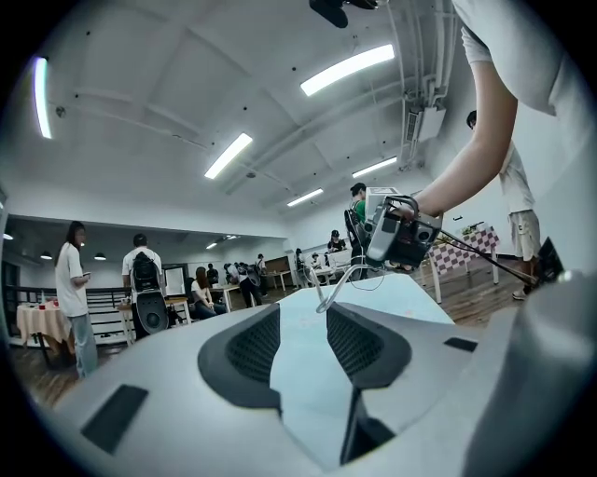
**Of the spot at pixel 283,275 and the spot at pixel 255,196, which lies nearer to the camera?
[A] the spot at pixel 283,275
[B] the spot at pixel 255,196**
B

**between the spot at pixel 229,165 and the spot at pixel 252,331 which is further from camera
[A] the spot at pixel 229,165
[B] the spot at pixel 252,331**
A

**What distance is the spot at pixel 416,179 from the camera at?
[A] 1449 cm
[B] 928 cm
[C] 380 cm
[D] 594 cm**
C

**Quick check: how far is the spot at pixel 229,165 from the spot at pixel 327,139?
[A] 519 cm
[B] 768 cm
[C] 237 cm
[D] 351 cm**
C

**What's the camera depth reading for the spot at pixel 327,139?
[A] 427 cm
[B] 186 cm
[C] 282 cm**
C

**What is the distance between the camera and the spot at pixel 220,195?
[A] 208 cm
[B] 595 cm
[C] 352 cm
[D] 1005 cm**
C

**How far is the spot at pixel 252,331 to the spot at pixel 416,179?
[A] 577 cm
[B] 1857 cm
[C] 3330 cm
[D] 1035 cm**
A

